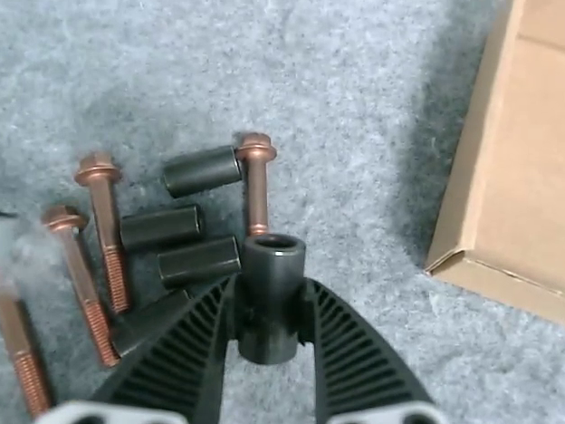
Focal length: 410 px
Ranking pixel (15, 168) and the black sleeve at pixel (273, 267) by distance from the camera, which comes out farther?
pixel (15, 168)
